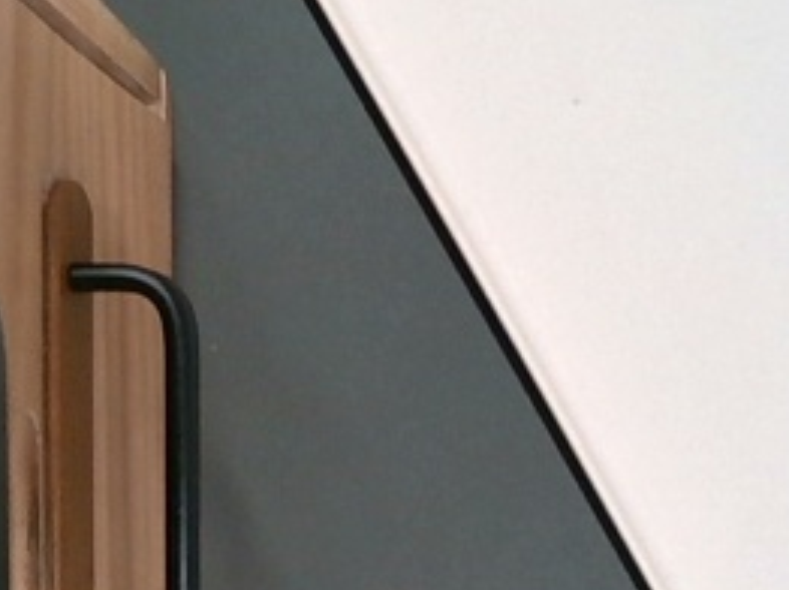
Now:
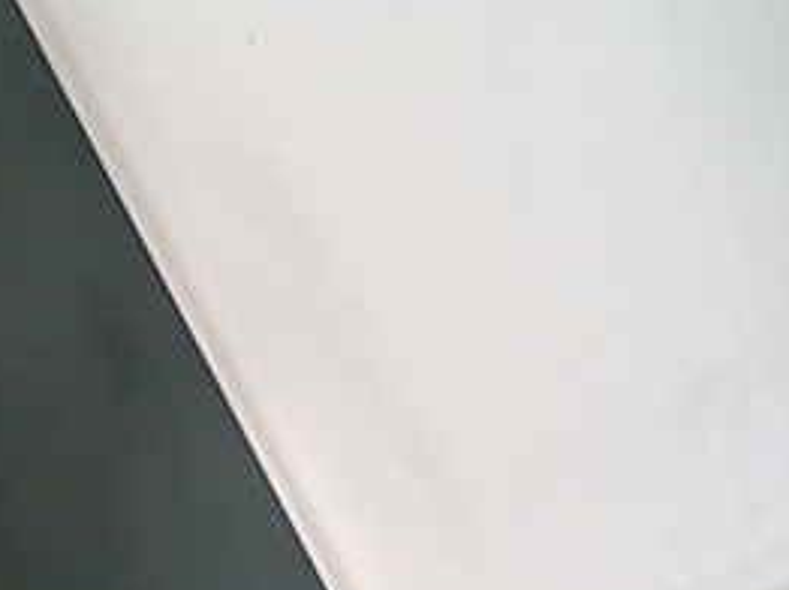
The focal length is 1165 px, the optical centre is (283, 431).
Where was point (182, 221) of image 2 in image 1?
[514, 269]
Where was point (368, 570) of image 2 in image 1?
out of view
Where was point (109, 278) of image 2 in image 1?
[443, 324]
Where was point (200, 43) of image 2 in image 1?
[529, 103]
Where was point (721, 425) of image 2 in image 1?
out of view
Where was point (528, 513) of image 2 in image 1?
out of view
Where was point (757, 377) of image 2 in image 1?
out of view
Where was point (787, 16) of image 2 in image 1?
out of view
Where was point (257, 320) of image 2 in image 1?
[587, 360]
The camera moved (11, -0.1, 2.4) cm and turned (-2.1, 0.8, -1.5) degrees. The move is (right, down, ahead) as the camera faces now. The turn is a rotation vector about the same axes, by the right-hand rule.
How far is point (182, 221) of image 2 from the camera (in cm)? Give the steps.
In image 1: (514, 269)
Lens distortion: small
Corrected for the turn = (514, 269) rotated by (2.1, -0.8, 1.5) degrees = (503, 232)
Parallax in x = 503 - 182 = 321 px
Pixels from centre = 503 - 283 = 220 px
Depth = (focal length * move right - pixels from centre * move ahead) / parallax = (1165 * 11 - 220 * 2.4) / 321 = (12815 - 528) / 321 = 12287 / 321 = 38.3 cm
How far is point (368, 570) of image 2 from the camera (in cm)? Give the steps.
In image 1: out of view, so can't triangulate
Estimated depth: about 38.5 cm
